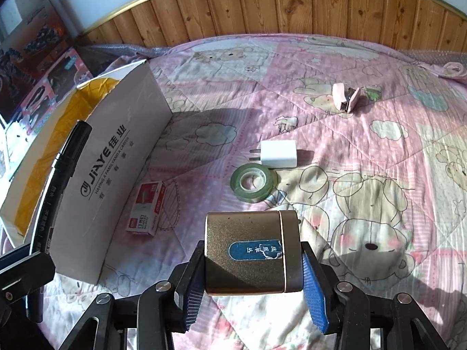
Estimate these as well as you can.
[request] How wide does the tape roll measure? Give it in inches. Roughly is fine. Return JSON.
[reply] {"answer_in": 2}
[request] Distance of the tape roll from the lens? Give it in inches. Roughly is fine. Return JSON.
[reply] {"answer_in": 10}
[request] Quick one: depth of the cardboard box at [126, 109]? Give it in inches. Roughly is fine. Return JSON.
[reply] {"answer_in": 9}
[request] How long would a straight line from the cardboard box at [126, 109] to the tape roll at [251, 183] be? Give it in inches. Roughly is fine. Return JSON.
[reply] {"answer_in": 8}
